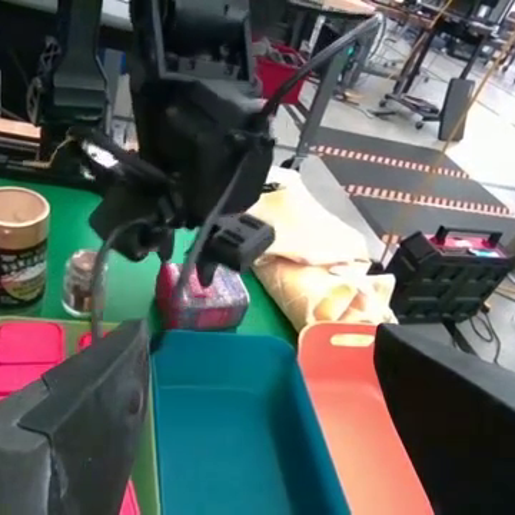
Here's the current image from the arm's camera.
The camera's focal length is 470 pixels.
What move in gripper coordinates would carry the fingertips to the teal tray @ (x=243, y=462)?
0.7 cm to the right, then 23.8 cm down, then 20.6 cm forward

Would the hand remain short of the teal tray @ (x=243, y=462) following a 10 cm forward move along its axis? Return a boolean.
true

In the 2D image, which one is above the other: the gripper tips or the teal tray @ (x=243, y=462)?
the gripper tips

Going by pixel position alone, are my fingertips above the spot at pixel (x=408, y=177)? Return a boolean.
false

